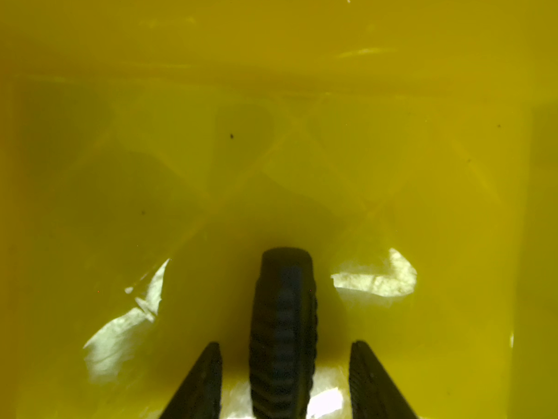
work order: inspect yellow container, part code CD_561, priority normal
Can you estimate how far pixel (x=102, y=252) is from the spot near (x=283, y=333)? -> Somewhere around 56 millimetres.
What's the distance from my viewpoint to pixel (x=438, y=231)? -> It's roughly 102 millimetres from the lens.
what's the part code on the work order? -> CD_561
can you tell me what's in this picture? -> a dark, ridged, elongated object sits in a shiny yellow container, with the dark tips of a gripper on either side of it.
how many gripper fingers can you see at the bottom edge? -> two
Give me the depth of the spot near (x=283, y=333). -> The spot near (x=283, y=333) sits about 82 millimetres away.
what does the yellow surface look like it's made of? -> shiny plastic
